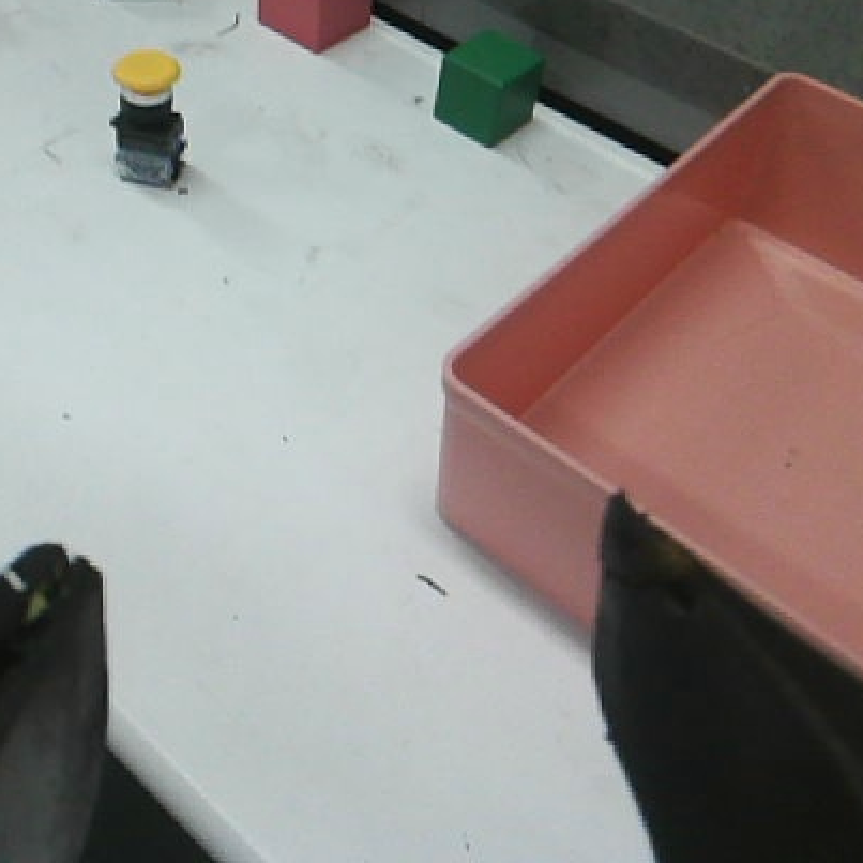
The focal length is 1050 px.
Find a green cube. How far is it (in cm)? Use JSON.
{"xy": [489, 76], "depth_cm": 65.5}
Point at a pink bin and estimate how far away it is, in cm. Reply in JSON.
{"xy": [774, 354], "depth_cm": 56.7}
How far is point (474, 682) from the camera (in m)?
0.44
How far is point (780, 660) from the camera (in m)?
0.08
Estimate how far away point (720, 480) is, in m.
0.51
